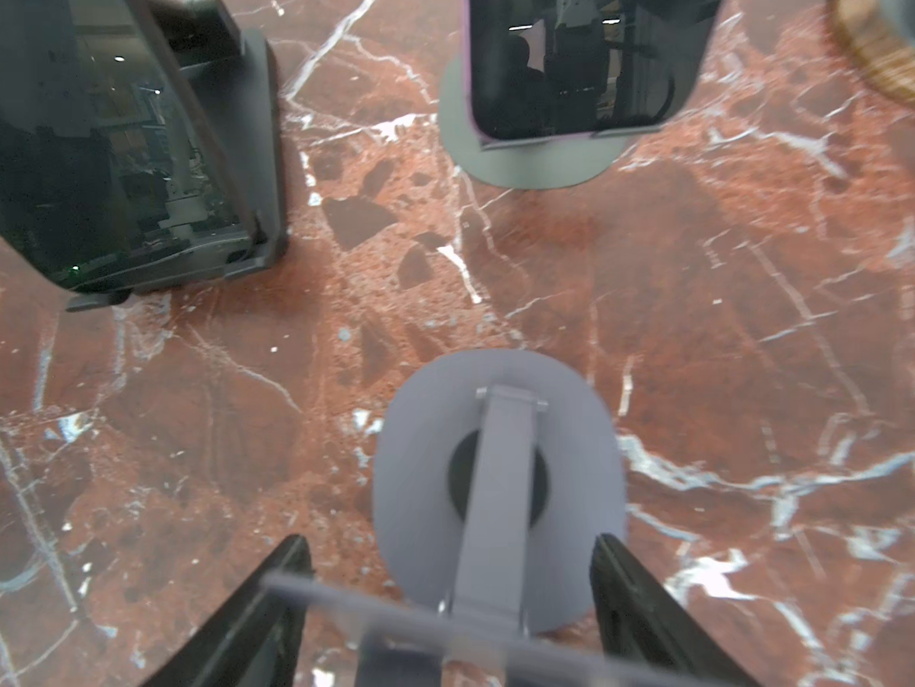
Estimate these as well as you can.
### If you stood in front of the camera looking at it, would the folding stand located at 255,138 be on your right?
Yes

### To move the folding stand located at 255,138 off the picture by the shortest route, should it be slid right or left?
Left

